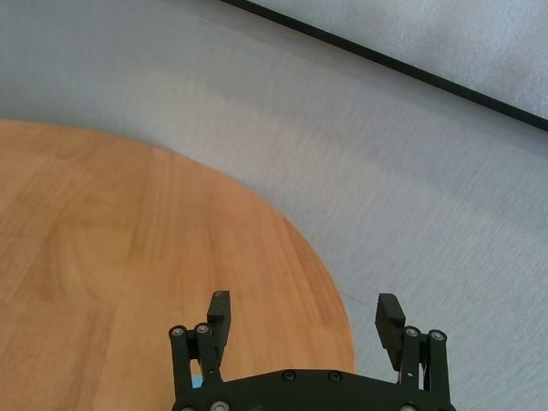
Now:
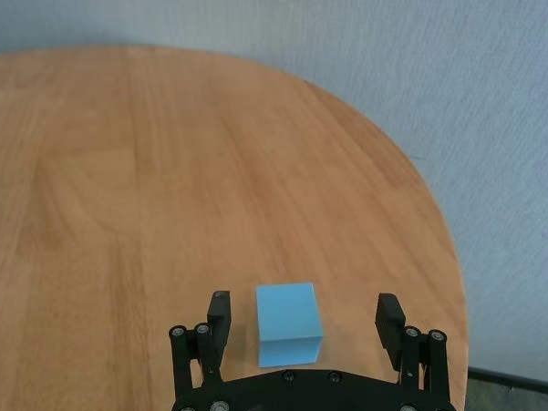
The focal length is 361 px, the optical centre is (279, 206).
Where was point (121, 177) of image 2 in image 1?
[116, 255]
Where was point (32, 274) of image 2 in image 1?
[21, 316]
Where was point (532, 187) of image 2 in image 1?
[452, 355]
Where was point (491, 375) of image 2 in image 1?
out of view
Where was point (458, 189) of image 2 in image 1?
hidden
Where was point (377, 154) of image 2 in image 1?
[320, 294]
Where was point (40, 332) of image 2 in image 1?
[13, 366]
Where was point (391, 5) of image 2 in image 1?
[361, 182]
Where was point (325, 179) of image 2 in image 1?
[273, 304]
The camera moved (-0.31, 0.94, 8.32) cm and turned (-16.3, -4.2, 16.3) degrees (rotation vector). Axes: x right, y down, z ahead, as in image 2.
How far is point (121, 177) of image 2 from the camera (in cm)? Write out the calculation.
Match in image 1: (116, 255)
Lens distortion: small
Without the rotation = (116, 255) rotated by (16.3, 4.2, -16.3) degrees = (154, 192)
Parallax in x = 154 − 121 = 33 px
Pixels from centre = 154 − 279 = -125 px
Depth = (focal length × move right − pixels from centre × move ahead) / parallax = (361 × (-0.31) − (-125) × 8.32) / 33 = (-111.91 − (-1040)) / 33 = 928.09 / 33 = 28.1 cm
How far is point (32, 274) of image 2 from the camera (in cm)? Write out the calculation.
Match in image 1: (21, 316)
Lens distortion: small
Without the rotation = (21, 316) rotated by (16.3, 4.2, -16.3) degrees = (96, 265)
Parallax in x = 96 − 32 = 64 px
Pixels from centre = 96 − 279 = -183 px
Depth = (focal length × move right − pixels from centre × move ahead) / parallax = (361 × (-0.31) − (-183) × 8.32) / 64 = (-111.91 − (-1522.56)) / 64 = 1410.65 / 64 = 22.0 cm
